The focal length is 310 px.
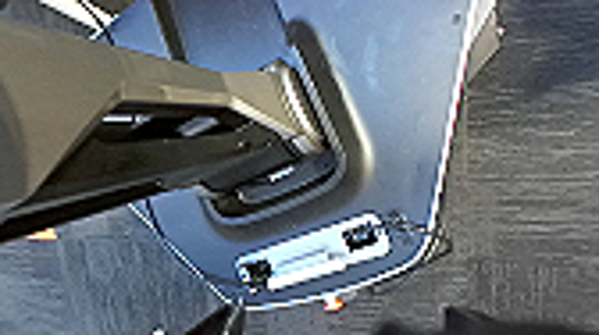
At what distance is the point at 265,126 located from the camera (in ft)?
1.026

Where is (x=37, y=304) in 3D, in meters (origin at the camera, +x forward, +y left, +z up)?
(1.113, 0.914, -0.485)

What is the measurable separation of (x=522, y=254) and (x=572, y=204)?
0.425 ft

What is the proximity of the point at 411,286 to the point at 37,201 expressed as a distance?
74.9 centimetres

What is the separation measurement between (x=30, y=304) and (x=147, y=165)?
1.381 meters

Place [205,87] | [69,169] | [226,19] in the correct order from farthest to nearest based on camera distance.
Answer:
[226,19]
[205,87]
[69,169]

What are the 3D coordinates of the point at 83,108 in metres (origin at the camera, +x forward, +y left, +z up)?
(0.139, 0.093, 0.028)

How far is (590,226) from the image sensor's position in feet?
1.893

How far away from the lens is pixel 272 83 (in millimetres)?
334

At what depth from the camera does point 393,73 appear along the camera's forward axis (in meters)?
0.384

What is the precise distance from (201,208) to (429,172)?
13.16 inches

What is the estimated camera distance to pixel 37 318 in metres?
1.127

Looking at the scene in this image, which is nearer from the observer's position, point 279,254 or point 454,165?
point 279,254

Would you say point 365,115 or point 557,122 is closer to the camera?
point 365,115

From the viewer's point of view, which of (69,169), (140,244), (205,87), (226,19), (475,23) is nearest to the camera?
(69,169)

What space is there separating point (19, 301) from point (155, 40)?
1226 mm

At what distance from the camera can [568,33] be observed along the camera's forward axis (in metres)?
0.539

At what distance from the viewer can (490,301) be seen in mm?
656

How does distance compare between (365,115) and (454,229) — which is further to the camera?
(454,229)

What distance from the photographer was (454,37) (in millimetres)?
358

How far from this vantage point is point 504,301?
0.646 m

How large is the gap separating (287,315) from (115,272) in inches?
21.78

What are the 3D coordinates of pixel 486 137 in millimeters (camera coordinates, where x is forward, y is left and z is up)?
(600, -379, 64)
